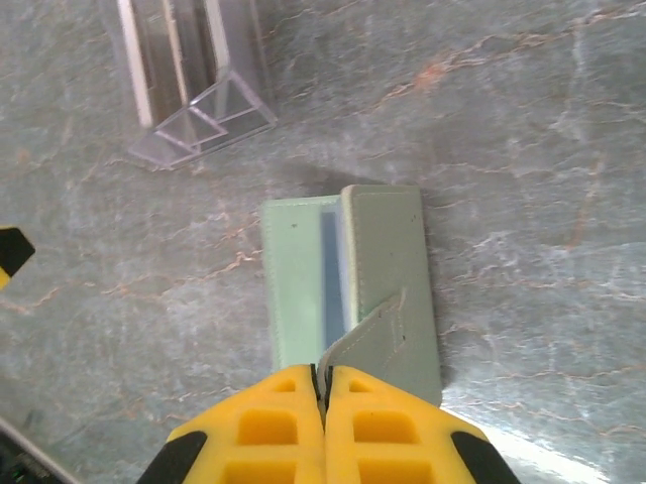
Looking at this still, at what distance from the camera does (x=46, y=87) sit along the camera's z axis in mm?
342

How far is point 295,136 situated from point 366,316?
0.415 ft

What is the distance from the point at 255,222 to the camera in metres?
0.24

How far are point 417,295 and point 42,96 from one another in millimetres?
368

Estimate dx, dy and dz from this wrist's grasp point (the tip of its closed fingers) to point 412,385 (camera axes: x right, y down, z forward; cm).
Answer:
(3.5, 2.6, 7.2)

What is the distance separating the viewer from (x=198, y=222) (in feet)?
0.88

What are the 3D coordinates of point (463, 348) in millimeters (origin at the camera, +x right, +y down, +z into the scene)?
(66, 53, 191)

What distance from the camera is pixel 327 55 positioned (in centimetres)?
21.6

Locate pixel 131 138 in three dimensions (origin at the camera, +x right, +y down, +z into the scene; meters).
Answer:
(-0.147, -0.075, 0.294)

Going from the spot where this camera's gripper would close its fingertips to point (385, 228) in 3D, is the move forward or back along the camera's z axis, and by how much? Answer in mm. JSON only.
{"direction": "forward", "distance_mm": 70}

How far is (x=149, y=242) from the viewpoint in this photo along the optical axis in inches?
11.46

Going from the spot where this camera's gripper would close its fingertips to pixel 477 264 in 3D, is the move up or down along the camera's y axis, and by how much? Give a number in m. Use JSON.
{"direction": "up", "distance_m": 0.023}

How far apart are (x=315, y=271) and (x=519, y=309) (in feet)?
0.34

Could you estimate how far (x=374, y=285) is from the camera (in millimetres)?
152

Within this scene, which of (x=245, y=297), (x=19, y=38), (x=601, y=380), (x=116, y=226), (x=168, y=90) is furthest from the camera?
(x=19, y=38)

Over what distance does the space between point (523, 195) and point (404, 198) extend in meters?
0.05

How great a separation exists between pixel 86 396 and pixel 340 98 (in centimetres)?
33.2

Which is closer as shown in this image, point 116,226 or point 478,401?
point 478,401

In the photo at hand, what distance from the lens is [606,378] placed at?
165 mm

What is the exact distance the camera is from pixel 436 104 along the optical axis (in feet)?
0.63

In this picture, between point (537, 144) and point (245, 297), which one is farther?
point (245, 297)

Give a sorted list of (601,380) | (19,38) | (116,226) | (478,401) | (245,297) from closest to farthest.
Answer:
(601,380) → (478,401) → (245,297) → (116,226) → (19,38)

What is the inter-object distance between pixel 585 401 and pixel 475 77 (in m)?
0.15

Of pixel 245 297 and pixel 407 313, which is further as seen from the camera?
pixel 245 297

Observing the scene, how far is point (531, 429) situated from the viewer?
17.9cm

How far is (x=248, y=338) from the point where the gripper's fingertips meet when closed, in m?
0.17

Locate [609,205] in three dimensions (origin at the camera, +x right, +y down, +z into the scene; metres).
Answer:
(0.116, -0.014, 0.161)
